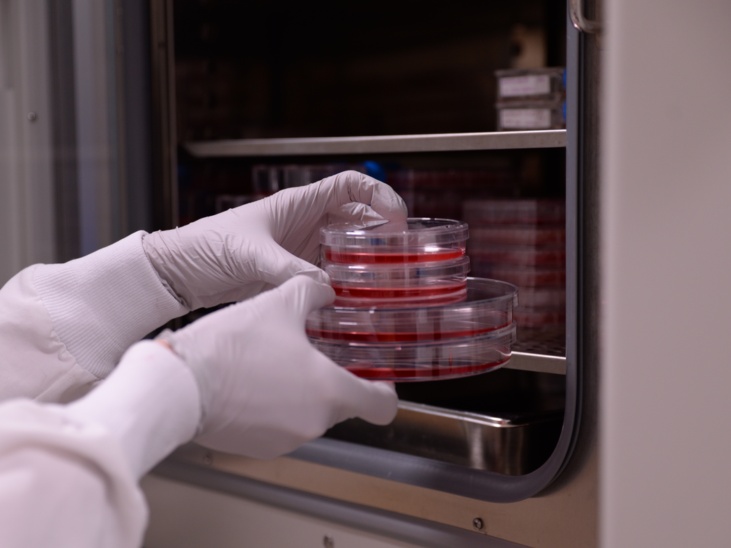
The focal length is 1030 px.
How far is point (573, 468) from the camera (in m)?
0.781
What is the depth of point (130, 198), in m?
1.047
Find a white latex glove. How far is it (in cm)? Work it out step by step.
Pixel: (264, 239)
Opposite edges: (161, 278), (394, 191)
Size in pixels = sqrt((394 - 161)^2 + (278 - 191)^2) = 249 px
True size ≈ 20.0 cm
Distance from the camera = focal length * true size / size in pixels = 1030 * 20.0 / 249 = 82.7 cm
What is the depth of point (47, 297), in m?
0.805
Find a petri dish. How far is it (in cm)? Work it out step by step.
Pixel: (420, 319)
Opposite edges: (308, 332), (516, 303)
Size in pixels = sqrt((516 - 308)^2 + (332 - 303)^2) = 210 px
True size ≈ 14.9 cm
Distance from the camera = focal length * true size / size in pixels = 1030 * 14.9 / 210 = 73.1 cm
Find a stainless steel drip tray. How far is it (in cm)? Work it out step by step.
Pixel: (463, 437)
Opposite edges: (327, 432), (557, 441)
Size in pixels = sqrt((557 - 327)^2 + (441 - 432)^2) = 230 px
True size ≈ 19.1 cm
Distance from the camera = focal length * true size / size in pixels = 1030 * 19.1 / 230 = 85.5 cm
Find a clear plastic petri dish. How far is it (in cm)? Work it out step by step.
Pixel: (423, 356)
Opposite edges: (327, 356), (509, 353)
Size in pixels = sqrt((509 - 327)^2 + (356 - 353)^2) = 182 px
True size ≈ 13.0 cm
Distance from the camera = focal length * true size / size in pixels = 1030 * 13.0 / 182 = 73.6 cm
